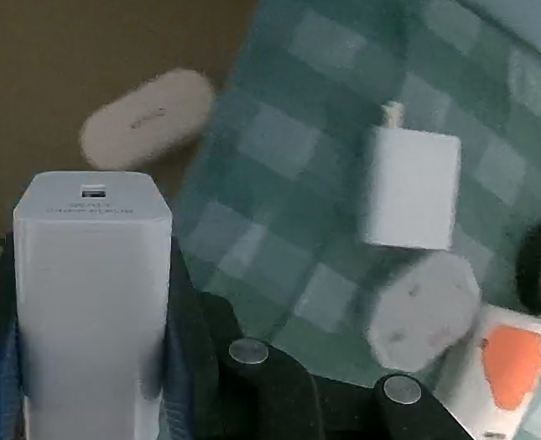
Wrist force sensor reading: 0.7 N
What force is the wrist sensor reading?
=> 0.7 N
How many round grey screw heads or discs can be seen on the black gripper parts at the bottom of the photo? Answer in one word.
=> Two
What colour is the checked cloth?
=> The checked cloth is green with paler squares.
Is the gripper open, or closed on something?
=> Closed on a white object
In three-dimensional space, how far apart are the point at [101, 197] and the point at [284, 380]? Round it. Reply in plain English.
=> The distance of the point at [101, 197] from the point at [284, 380] is about 5 cm.
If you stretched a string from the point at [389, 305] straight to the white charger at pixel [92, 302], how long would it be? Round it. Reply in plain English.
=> Straight-line distance, the point at [389, 305] to the white charger at pixel [92, 302]: 21 cm.
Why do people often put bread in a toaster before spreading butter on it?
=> Toasting makes the bread warm and crisp, so the butter melts into it easily.
